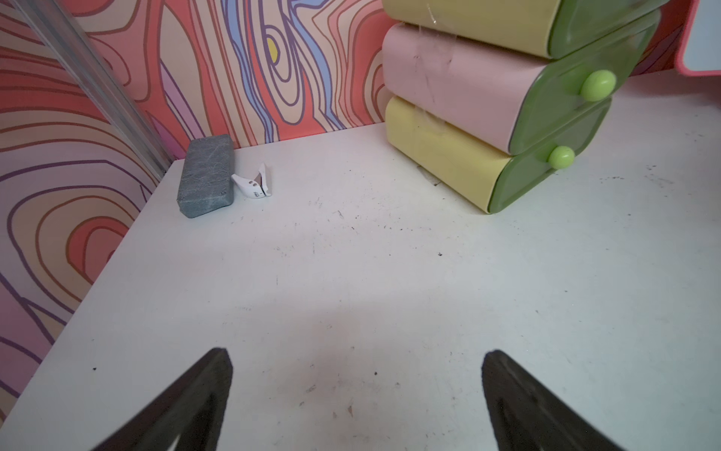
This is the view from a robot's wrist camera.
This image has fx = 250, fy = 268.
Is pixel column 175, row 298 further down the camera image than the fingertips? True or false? false
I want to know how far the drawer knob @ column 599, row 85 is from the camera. 0.214 meters
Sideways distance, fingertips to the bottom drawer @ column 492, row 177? right 0.128 meters
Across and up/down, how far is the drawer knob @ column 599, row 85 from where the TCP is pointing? right 0.203 meters, then up 0.088 meters
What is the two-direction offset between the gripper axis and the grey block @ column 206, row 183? left 0.221 meters, then down 0.029 meters
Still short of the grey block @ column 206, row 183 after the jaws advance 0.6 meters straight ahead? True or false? false
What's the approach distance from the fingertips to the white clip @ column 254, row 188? 0.273 meters
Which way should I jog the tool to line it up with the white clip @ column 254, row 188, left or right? left
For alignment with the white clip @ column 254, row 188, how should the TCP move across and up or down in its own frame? left 0.151 meters, then down 0.033 meters
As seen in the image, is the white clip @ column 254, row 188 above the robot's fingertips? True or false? true
